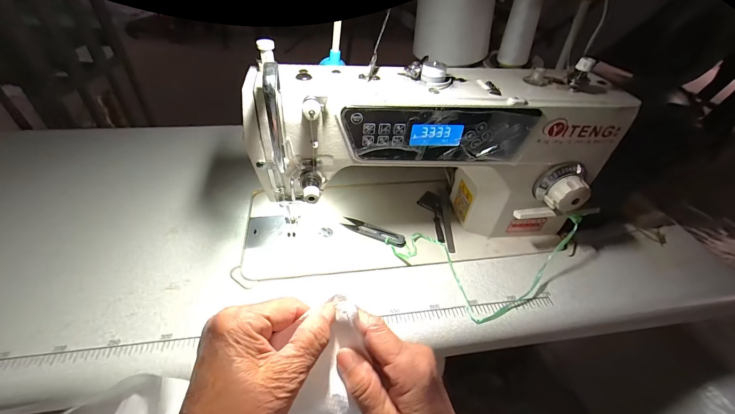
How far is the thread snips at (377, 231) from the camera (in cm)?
46.8
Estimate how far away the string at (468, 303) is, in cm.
43.1
